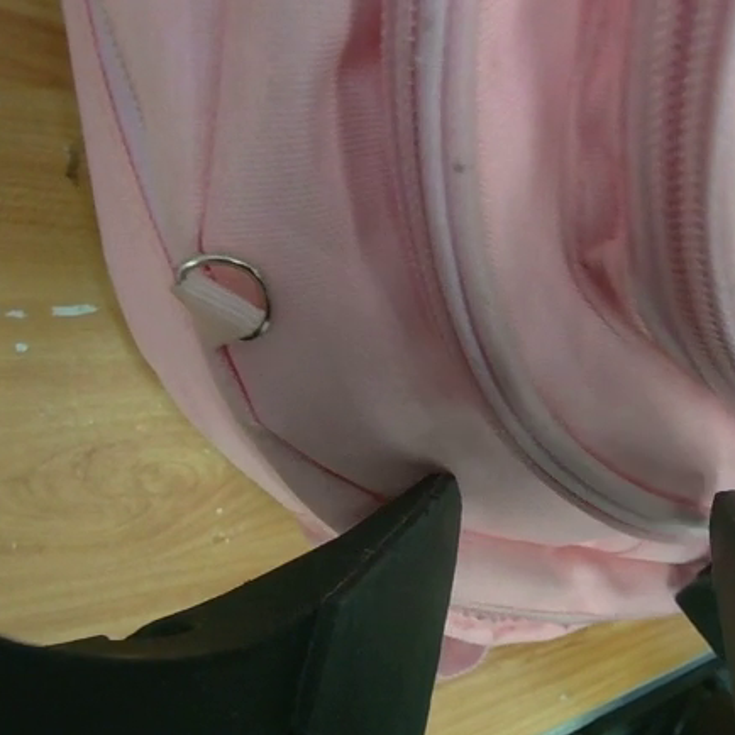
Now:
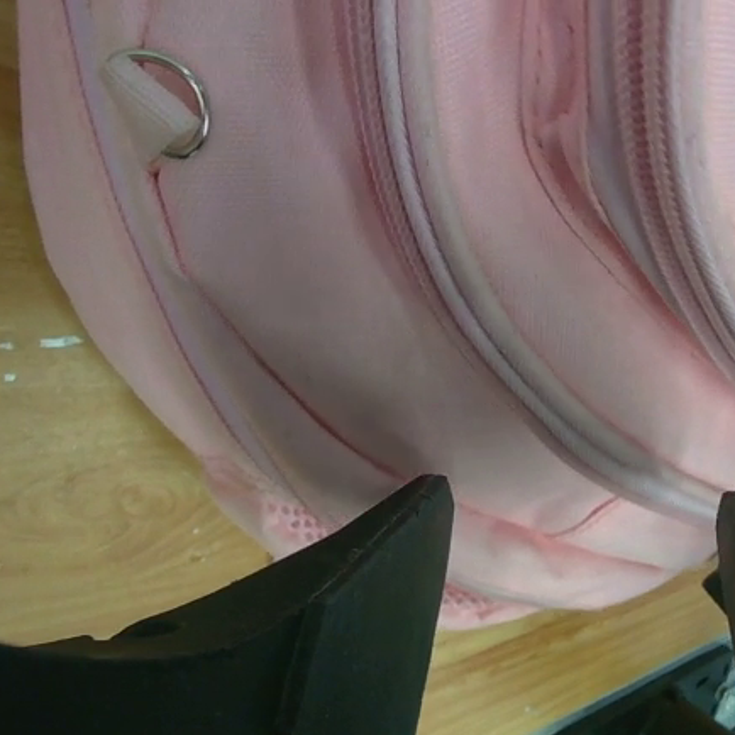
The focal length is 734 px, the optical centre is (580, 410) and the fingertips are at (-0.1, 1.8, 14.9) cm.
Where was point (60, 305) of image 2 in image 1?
[75, 276]
